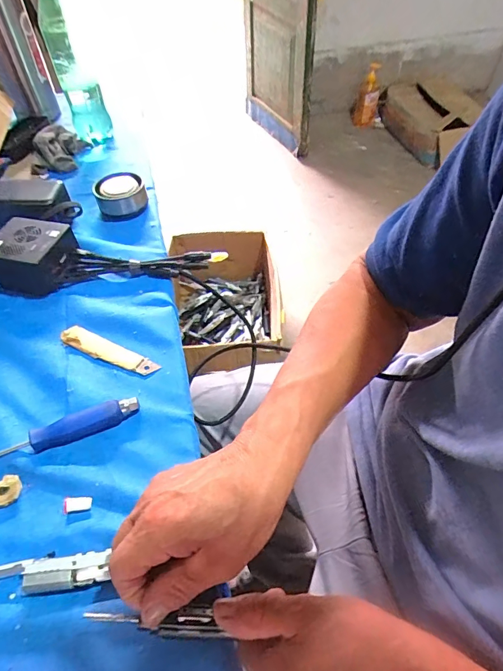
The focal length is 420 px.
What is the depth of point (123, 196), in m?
0.544
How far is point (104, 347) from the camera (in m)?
0.413
